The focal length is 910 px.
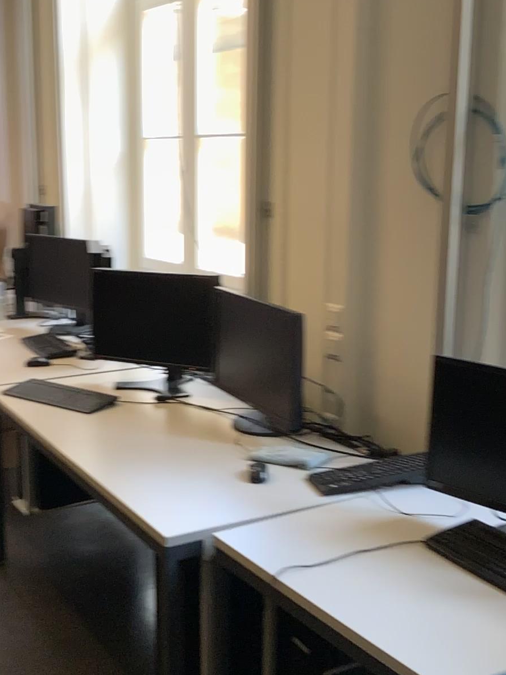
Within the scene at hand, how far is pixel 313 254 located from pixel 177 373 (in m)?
0.69

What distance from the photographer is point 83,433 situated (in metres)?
2.93

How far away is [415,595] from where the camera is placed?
6.24ft

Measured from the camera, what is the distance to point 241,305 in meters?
3.04

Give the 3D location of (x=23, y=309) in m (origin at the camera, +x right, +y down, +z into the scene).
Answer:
(-1.20, -0.15, 4.70)

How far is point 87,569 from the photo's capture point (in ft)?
11.7

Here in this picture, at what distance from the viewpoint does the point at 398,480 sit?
8.27 feet

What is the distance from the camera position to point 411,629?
1767 millimetres

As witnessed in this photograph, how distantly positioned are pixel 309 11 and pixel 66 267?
2005 mm

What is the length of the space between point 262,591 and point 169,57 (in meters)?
3.51

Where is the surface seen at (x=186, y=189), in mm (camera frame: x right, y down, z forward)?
(-270, -593, 3633)

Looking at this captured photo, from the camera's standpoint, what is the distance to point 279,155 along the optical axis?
10.7ft

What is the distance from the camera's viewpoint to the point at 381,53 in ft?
9.28

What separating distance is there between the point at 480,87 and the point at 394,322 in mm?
761

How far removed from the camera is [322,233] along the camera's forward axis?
3.17 m

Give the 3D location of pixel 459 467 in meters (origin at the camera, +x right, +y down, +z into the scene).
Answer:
(0.50, 0.32, 2.27)
